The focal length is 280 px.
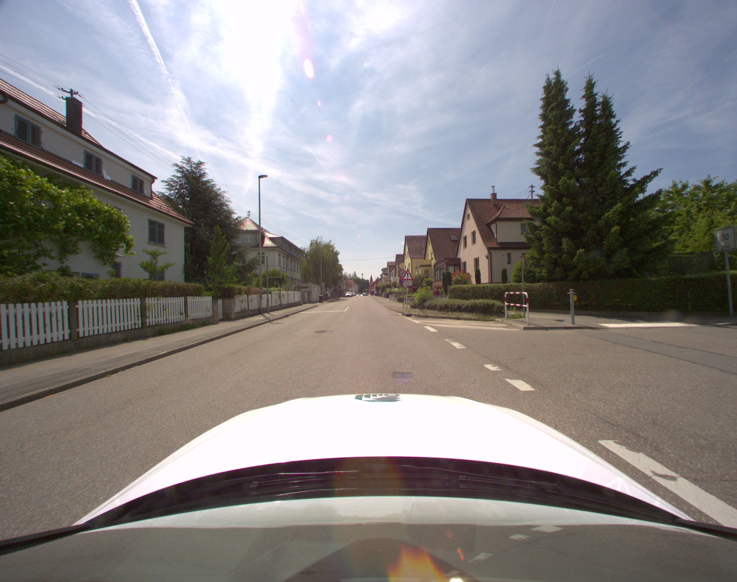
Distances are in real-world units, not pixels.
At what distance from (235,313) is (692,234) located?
25.5 metres

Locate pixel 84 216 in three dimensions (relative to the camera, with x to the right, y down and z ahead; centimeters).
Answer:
(-1374, -342, 1313)

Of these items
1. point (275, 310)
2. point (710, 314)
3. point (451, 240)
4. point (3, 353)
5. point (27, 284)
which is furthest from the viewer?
point (451, 240)

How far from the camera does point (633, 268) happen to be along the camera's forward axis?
1250 cm

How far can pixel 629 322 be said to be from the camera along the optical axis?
10368mm

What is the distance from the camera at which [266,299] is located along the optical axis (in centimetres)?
2150

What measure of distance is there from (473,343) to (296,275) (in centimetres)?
5083

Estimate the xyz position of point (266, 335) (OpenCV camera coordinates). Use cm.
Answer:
(-399, 168, 1029)

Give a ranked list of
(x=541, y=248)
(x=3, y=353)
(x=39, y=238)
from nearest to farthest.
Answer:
(x=3, y=353) < (x=39, y=238) < (x=541, y=248)

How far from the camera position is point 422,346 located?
736 cm

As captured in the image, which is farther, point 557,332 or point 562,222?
point 562,222

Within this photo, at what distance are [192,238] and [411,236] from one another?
150 ft

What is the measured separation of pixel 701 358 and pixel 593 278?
913 centimetres

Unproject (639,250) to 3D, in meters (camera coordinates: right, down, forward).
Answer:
(11.89, -1.71, 12.32)

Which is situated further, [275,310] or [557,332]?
[275,310]

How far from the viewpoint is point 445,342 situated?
7.93m

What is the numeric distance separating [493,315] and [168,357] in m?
12.4

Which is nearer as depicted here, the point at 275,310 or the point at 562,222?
the point at 562,222

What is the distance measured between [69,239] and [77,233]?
0.41m

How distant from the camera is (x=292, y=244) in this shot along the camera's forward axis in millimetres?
51510

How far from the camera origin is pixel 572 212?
13452mm

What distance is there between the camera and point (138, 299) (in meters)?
9.66

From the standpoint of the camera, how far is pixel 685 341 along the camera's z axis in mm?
7066
